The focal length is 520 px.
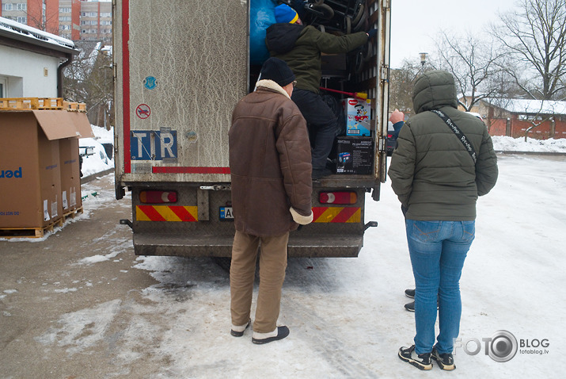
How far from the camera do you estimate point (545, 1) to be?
39.7 m

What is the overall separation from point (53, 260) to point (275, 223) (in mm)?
3418

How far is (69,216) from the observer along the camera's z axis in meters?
8.09

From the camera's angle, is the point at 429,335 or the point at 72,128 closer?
the point at 429,335

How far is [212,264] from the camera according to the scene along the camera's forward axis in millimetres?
5848

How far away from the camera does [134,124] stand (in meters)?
4.57

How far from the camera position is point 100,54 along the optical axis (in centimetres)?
2383

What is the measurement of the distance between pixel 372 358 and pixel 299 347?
53 centimetres

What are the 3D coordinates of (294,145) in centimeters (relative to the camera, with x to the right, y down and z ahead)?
(8, -30, 356)

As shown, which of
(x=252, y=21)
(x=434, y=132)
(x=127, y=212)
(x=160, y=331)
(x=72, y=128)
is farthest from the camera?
(x=127, y=212)

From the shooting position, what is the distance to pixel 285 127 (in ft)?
11.7

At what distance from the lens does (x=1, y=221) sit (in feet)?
21.8

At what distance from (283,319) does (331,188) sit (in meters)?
1.37

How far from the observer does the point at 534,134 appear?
4519 centimetres

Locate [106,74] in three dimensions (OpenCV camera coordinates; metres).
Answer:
(-7.96, -5.19, 23.27)

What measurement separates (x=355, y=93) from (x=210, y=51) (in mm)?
1756

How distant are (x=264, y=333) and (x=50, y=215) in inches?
176

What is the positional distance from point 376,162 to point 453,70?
118 feet

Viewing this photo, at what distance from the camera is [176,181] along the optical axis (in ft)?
15.4

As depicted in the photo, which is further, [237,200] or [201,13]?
[201,13]

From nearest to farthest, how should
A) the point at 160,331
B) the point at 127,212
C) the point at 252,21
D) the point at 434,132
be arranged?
the point at 434,132
the point at 160,331
the point at 252,21
the point at 127,212

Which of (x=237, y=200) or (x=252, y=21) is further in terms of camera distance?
(x=252, y=21)

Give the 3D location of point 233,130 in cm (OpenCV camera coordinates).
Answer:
(-36, -43, 378)
